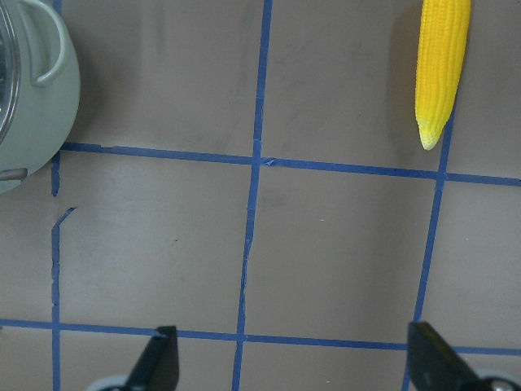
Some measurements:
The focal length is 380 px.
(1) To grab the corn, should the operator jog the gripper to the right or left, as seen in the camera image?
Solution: Right
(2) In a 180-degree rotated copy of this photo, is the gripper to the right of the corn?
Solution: Yes
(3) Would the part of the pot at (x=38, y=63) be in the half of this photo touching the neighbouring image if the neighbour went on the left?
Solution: Yes
